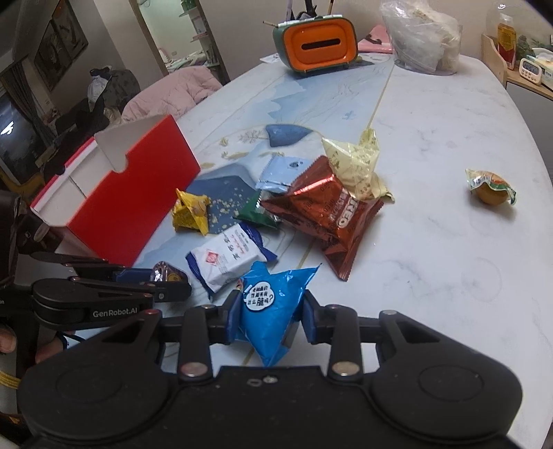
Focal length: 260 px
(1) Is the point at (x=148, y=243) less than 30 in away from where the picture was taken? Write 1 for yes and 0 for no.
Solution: 1
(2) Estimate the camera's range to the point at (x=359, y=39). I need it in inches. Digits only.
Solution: 29.3
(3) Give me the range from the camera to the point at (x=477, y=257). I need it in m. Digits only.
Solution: 0.183
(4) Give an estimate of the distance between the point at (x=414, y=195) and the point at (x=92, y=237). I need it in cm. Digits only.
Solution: 36.0
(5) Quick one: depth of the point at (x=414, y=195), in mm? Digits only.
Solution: 248
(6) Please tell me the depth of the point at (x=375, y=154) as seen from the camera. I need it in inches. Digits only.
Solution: 9.4
